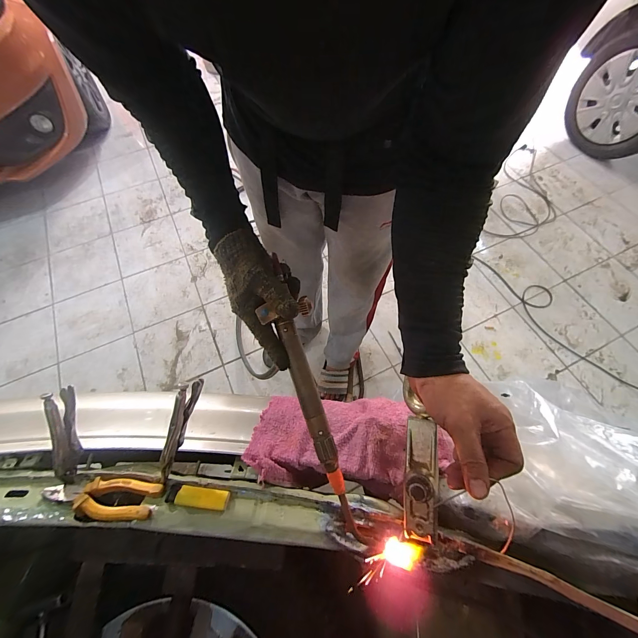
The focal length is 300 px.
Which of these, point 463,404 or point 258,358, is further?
point 258,358

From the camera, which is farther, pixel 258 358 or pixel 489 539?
pixel 258 358

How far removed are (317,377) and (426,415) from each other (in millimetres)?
785

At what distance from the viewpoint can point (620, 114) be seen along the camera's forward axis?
1618mm

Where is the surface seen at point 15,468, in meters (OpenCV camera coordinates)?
(-0.463, 0.228, 0.456)

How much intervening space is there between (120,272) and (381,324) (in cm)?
131.7

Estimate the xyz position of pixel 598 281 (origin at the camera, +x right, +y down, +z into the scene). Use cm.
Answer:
(130.5, -17.6, 139.6)

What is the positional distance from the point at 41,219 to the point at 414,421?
7.688 feet

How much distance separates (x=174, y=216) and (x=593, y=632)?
6.553ft

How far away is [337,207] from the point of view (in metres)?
0.556

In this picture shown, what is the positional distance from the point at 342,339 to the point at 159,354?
0.817 meters

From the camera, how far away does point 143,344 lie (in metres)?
1.321

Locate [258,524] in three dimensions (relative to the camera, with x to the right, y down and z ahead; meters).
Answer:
(-0.077, 0.264, 0.384)

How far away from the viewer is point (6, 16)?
135.7 centimetres

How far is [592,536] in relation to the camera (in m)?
0.334

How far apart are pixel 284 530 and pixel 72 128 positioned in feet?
7.605

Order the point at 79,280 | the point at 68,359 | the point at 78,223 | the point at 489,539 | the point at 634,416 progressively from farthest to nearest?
the point at 78,223 > the point at 79,280 > the point at 68,359 > the point at 634,416 > the point at 489,539

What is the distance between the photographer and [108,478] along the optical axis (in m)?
0.420

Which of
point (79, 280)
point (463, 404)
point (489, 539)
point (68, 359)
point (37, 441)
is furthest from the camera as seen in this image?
point (79, 280)

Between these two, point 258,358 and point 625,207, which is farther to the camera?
point 625,207

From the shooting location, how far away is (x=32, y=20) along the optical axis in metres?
1.483

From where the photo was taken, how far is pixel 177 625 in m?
0.449

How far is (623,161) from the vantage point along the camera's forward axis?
177.6 cm
